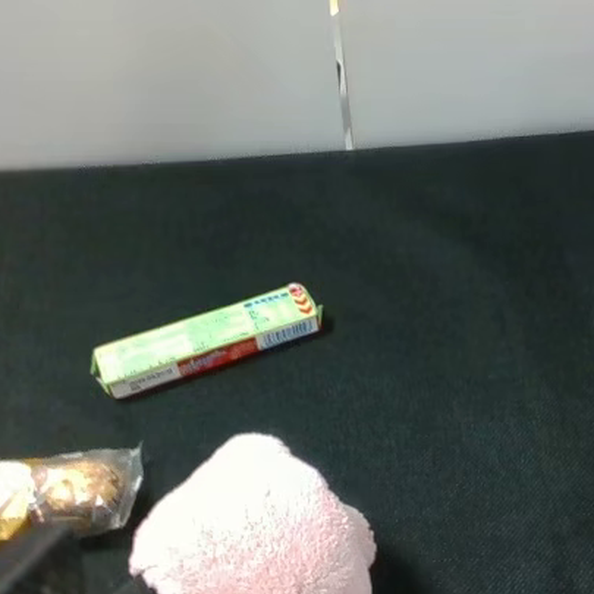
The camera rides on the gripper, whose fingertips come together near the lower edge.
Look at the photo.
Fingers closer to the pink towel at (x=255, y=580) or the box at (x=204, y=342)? the pink towel
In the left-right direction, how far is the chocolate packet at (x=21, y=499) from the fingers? 18.3 cm to the left
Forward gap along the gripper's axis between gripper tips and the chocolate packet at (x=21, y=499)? 27.5 cm
